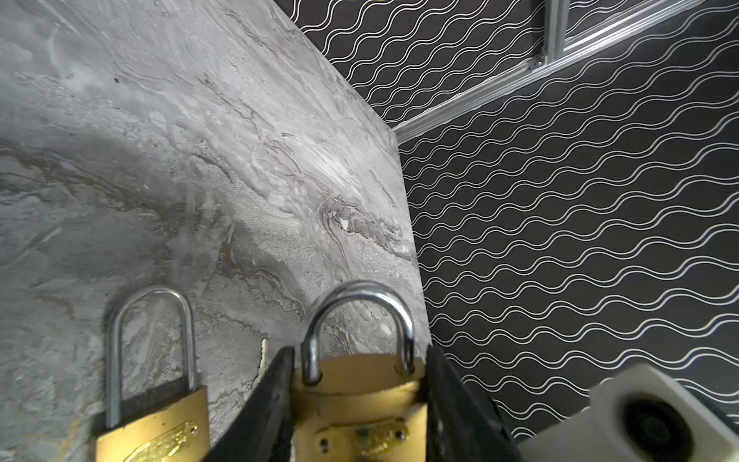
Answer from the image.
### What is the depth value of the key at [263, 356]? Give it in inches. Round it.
Close to 9 inches.

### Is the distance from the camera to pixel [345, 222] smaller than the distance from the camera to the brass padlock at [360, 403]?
No

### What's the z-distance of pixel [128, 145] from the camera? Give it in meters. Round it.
Looks like 0.19 meters.

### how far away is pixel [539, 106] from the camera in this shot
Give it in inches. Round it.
It's roughly 24 inches from the lens.

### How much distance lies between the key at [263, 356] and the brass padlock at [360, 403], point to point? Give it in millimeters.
Approximately 199 millimeters.

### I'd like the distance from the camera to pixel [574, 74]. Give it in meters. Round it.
Depth: 0.59 meters.

